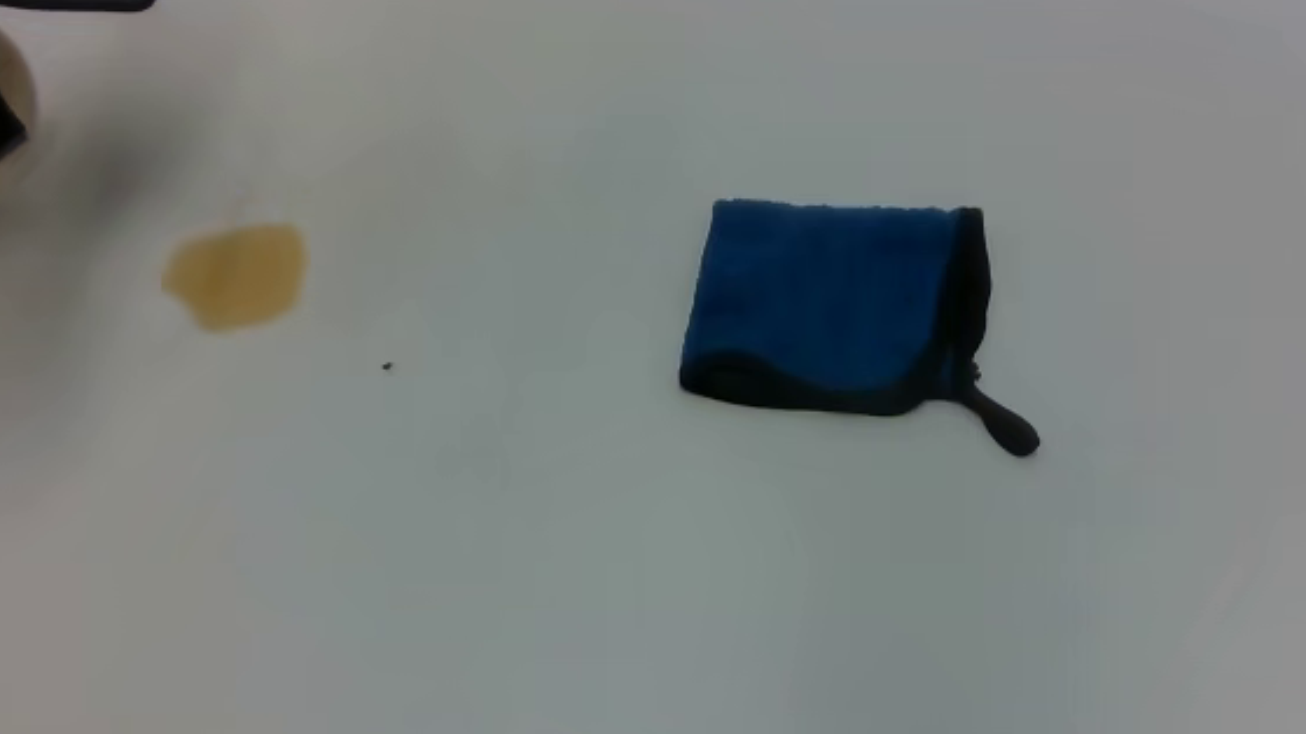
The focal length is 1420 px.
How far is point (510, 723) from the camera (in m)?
0.512
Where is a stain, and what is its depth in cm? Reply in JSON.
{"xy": [234, 272], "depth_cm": 62.4}
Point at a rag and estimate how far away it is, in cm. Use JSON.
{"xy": [839, 307], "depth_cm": 60.6}
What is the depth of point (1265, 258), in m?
0.632
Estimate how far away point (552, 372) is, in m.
0.596
